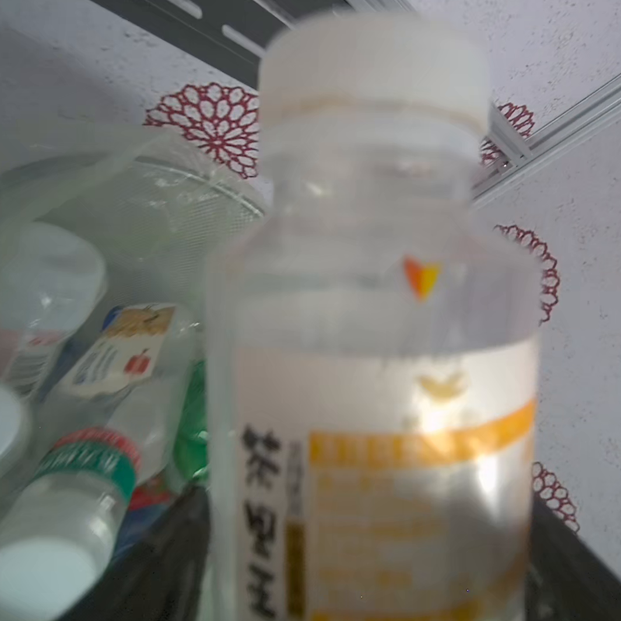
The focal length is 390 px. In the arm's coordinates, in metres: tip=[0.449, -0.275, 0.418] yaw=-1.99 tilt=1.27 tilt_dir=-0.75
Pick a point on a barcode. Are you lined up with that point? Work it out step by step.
Barcode: pixel (26, 370)
Going straight down, the gripper lands at: (357, 510)
Gap right in the image ≈ -0.061 m
Gap up in the image ≈ 0.077 m
Image right, in the arm's axes = (cos(yaw), sin(yaw)) = (cos(-1.99), sin(-1.99)) = (-0.407, -0.913)
Image up, in the arm's axes = (-sin(yaw), cos(yaw)) = (0.913, -0.407)
Move = gap right × image right + gap up × image up = -0.061 × (-0.407, -0.913) + 0.077 × (0.913, -0.407) = (0.095, 0.024) m
Target = tip + move = (0.449, -0.275) + (0.095, 0.024) = (0.544, -0.251) m
Distance to move = √(0.095² + 0.024²) = 0.098 m
Lined up (within 0.02 m)? 0.098 ≥ 0.02, so no
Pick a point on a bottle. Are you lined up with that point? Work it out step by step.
Bottle: pixel (34, 300)
Going straight down, the gripper lands at: (357, 510)
Gap right in the image ≈ -0.073 m
Gap up in the image ≈ 0.104 m
Image right, in the arm's axes = (cos(yaw), sin(yaw)) = (cos(-1.99), sin(-1.99)) = (-0.407, -0.913)
Image up, in the arm's axes = (-sin(yaw), cos(yaw)) = (0.913, -0.407)
Move = gap right × image right + gap up × image up = -0.073 × (-0.407, -0.913) + 0.104 × (0.913, -0.407) = (0.125, 0.024) m
Target = tip + move = (0.449, -0.275) + (0.125, 0.024) = (0.574, -0.251) m
Distance to move = √(0.125² + 0.024²) = 0.127 m
Lined up (within 0.02 m)? 0.127 ≥ 0.02, so no
